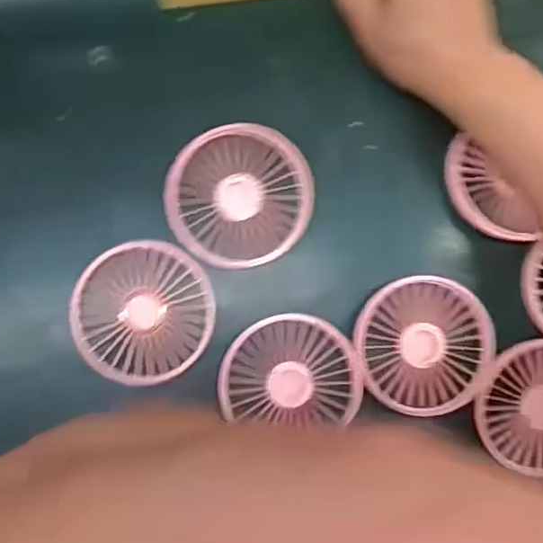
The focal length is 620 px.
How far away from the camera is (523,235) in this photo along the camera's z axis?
422 mm

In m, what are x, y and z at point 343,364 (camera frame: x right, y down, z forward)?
(0.046, 0.061, 0.404)

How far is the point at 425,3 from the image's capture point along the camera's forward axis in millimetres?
398

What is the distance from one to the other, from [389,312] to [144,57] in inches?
11.40

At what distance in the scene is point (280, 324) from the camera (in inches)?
15.78

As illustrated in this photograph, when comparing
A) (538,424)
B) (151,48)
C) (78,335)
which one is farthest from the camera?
(151,48)

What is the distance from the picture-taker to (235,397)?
15.57 inches

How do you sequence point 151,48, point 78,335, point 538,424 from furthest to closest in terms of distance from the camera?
point 151,48, point 538,424, point 78,335

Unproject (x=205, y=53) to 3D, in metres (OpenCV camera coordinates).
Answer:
(-0.059, -0.189, 0.547)

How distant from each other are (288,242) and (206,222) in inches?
2.12

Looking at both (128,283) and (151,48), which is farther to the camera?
(151,48)

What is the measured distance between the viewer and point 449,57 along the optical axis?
1.305 feet

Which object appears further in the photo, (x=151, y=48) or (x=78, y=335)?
(x=151, y=48)

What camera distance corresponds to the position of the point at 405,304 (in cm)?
41.4

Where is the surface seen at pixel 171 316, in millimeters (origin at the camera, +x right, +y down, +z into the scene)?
(-63, 29, 383)

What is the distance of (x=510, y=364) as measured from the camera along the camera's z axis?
0.42 m

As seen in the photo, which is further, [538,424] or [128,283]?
[538,424]

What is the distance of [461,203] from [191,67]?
26.4cm

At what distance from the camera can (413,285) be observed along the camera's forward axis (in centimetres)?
41.7

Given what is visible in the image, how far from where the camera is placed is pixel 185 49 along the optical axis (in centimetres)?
53.4

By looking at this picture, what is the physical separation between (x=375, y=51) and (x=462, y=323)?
0.603 ft

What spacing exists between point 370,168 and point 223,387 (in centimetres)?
17.1

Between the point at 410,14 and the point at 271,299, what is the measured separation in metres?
0.20
